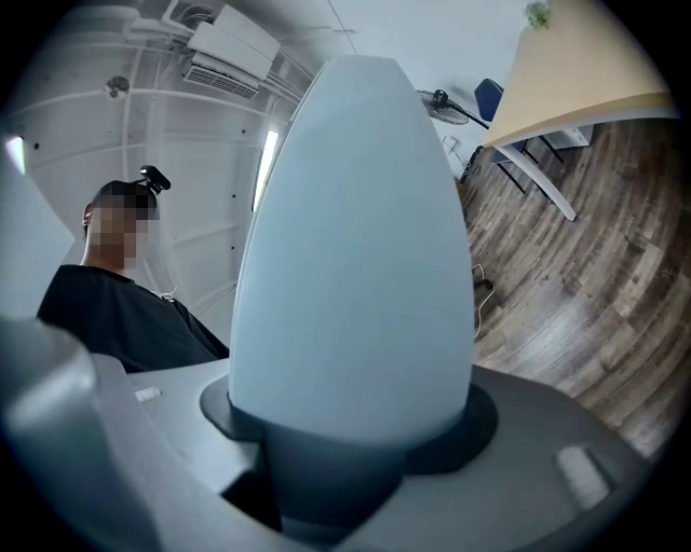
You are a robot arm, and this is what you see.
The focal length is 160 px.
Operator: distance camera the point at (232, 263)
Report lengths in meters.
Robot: About 3.081 m from the camera.
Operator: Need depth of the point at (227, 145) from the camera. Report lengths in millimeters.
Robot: That's 1731 mm.
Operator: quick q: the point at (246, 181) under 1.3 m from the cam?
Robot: no
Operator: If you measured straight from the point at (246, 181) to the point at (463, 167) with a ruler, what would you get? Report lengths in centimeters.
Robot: 397.9 cm or so.
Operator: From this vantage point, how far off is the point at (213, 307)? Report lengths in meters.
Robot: 2.819 m.
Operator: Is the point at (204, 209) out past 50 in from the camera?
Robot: yes
